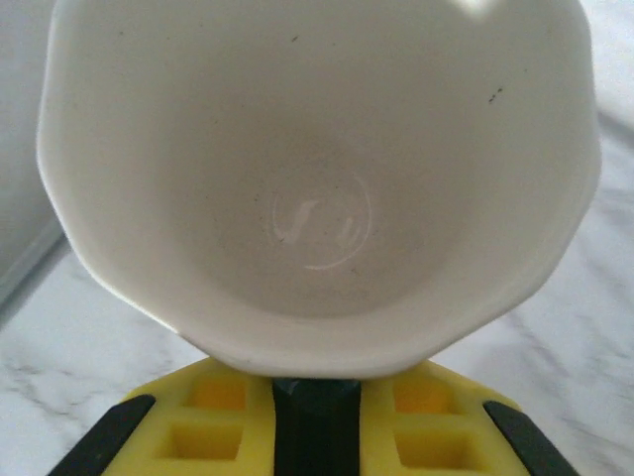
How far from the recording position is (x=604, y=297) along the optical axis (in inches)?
13.37

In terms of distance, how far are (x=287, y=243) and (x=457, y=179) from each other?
2.60 inches

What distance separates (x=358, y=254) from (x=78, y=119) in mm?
98

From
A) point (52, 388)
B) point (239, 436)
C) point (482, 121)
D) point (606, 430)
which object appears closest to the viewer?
point (239, 436)

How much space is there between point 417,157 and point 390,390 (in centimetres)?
6.9

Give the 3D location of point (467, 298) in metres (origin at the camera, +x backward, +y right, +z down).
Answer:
(-0.062, 0.024, 0.010)

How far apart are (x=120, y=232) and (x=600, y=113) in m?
0.490

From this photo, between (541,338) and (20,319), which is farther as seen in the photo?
(541,338)

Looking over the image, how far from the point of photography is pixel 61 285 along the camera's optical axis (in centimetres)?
30.1

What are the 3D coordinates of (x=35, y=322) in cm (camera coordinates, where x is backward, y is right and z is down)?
(-29.1, -21.3, 6.6)

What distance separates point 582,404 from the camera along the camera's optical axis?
1.023 feet

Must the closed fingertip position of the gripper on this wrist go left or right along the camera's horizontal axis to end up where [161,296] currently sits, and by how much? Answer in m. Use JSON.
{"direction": "left", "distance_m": 0.026}

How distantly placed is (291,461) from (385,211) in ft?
0.279

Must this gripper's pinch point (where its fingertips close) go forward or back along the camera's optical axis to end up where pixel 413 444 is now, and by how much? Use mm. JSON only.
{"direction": "back", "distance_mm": 37}

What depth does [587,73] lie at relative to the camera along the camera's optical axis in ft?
0.208

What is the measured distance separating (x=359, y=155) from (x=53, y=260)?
0.288 m

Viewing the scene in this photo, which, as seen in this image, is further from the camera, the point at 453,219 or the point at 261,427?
the point at 453,219

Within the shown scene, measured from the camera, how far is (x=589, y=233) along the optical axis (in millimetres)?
357

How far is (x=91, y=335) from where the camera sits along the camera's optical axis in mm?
292

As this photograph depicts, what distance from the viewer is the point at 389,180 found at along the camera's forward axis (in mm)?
128

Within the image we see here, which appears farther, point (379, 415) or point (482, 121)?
point (482, 121)

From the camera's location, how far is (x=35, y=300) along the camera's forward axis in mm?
296

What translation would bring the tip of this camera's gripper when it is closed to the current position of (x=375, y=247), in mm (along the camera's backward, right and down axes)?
(-40, 20, -26)

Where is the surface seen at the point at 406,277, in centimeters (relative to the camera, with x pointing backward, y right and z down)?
(-10.6, 2.5, 1.1)

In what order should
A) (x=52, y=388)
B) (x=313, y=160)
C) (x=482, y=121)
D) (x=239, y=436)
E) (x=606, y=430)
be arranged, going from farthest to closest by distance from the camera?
(x=606, y=430)
(x=52, y=388)
(x=313, y=160)
(x=482, y=121)
(x=239, y=436)

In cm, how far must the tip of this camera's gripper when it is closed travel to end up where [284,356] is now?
4.1

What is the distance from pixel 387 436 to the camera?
0.055 metres
